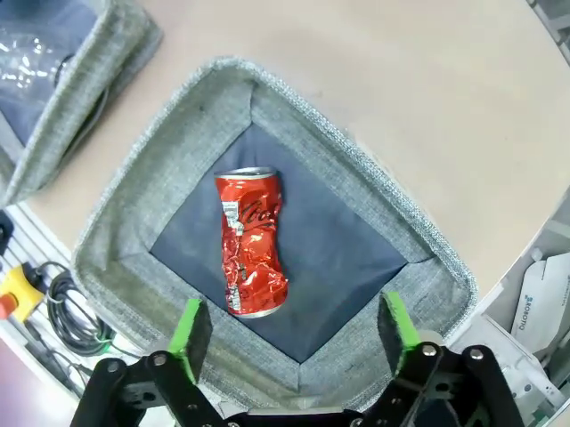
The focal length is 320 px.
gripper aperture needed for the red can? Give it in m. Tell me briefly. About 0.045 meters, judging by the image.
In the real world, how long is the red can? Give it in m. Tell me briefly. 0.127 meters end to end.
